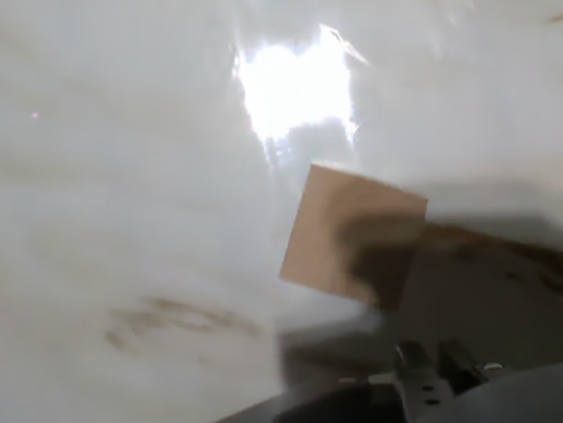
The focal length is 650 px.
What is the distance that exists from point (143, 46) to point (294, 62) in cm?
7.1

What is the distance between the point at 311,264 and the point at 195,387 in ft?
0.330

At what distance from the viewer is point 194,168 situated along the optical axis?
30.9 cm

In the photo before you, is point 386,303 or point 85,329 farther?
point 85,329

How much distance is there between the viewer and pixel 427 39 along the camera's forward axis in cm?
29.5

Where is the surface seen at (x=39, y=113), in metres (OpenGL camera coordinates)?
(-0.114, 0.046, -0.314)

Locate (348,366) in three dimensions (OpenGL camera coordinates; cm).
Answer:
(3.2, -7.4, -30.9)

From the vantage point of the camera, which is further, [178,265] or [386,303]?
[178,265]

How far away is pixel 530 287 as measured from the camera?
29.9 centimetres

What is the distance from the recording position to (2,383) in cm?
32.3

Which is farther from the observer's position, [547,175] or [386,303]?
[547,175]

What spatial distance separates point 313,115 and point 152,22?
86mm

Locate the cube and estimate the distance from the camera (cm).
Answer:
(345,231), 25.7 cm

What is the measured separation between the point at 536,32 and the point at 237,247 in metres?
0.170

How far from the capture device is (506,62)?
293mm

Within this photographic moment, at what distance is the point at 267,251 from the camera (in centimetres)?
30.9

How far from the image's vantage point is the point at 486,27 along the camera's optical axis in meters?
0.293

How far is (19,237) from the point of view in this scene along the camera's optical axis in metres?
0.318
